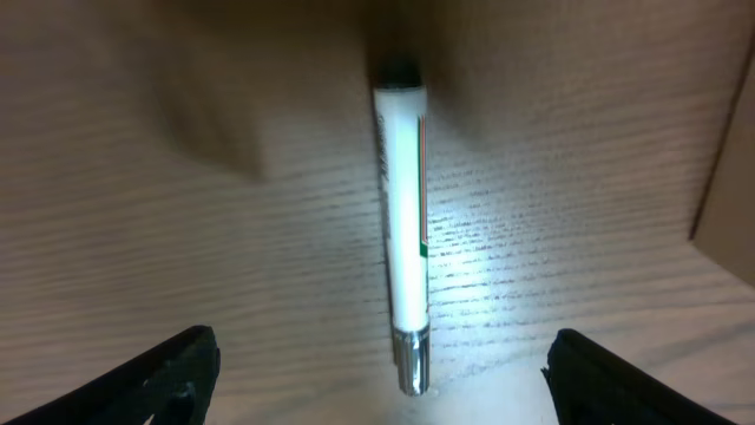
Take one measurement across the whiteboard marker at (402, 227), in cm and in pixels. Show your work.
True span ≈ 1.5 cm
Endpoints: (384, 228), (426, 227)
Span in pixels = √((426 − 384)² + (228 − 227)²) = 42 px
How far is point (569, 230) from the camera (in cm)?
15.0
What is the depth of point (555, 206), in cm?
14.5
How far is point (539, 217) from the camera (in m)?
0.147
